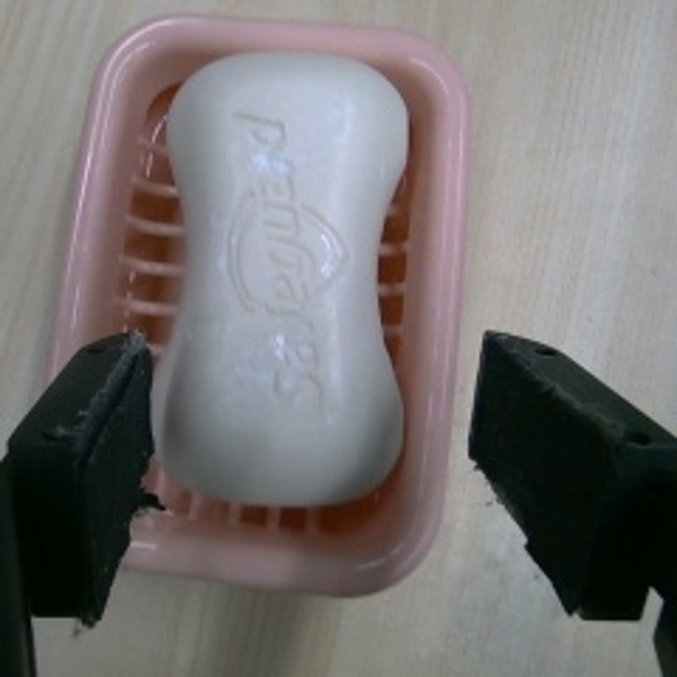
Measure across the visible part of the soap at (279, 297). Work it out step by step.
Physical span: about 8.9 cm
Edge pixels: (276, 506), (284, 54)
Apparent span = sqrt((284 - 276)^2 + (506 - 54)^2) = 452 px
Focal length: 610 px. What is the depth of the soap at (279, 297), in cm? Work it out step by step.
Distance = focal length * physical span / apparent span = 610 * 8.9 / 452 = 12.0 cm
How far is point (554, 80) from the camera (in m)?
0.166
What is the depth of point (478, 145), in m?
0.165
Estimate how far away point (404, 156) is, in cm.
12.7
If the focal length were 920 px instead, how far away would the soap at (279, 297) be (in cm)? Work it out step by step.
Distance = focal length * physical span / apparent span = 920 * 8.9 / 452 = 18.1 cm
